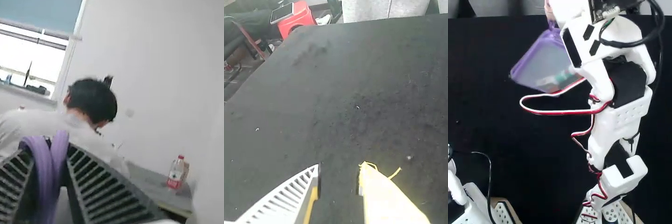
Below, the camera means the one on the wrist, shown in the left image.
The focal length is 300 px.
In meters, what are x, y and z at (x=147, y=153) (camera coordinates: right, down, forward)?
(0.243, 0.282, 2.165)

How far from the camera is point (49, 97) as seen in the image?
2347mm

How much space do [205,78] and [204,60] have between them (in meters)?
0.12

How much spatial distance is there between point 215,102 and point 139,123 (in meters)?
0.51

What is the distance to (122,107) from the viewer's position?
2.19 meters

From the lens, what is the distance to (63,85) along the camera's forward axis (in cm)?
228.2

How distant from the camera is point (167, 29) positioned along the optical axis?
2.13 metres

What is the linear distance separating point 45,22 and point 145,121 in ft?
3.58

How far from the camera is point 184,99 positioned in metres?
2.12

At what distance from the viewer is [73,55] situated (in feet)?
7.40

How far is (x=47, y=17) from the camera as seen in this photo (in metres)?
2.31

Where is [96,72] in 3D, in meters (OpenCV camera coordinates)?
(-0.114, -0.289, 2.223)

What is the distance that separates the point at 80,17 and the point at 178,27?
2.354 feet

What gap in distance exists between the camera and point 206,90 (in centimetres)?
209.9

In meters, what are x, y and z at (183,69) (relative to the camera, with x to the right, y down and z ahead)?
(0.483, -0.290, 2.117)

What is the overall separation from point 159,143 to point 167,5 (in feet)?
3.14

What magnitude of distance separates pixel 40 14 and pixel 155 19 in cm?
89.2

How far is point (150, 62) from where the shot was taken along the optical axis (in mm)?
2155
